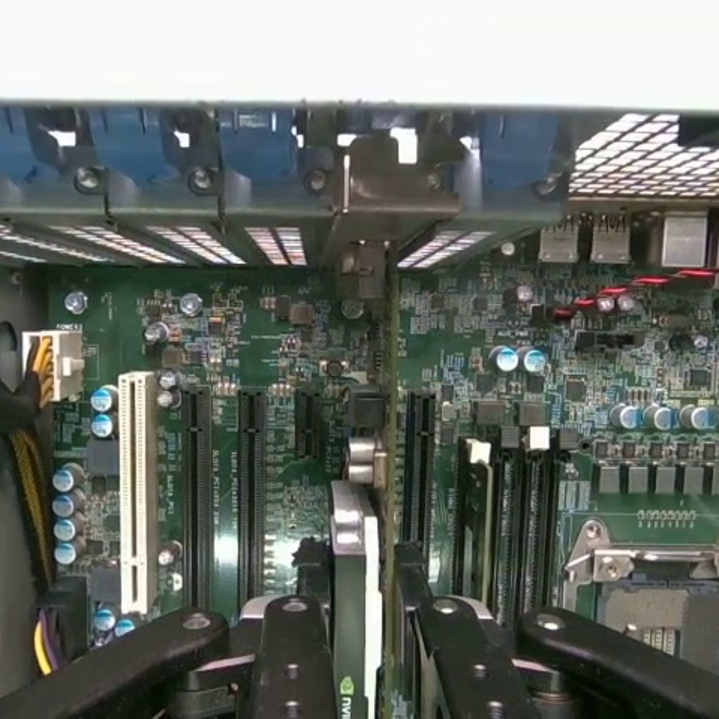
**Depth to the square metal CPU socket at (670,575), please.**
It's roughly 22.2 cm from the lens.

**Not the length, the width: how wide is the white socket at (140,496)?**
roughly 1.3 cm

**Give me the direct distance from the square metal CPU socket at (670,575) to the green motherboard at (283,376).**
Close to 16.5 cm.

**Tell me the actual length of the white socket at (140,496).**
I'd guess 8.7 cm.

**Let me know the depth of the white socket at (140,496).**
21.0 cm or so.

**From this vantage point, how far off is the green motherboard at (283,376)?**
21.7 cm from the camera.

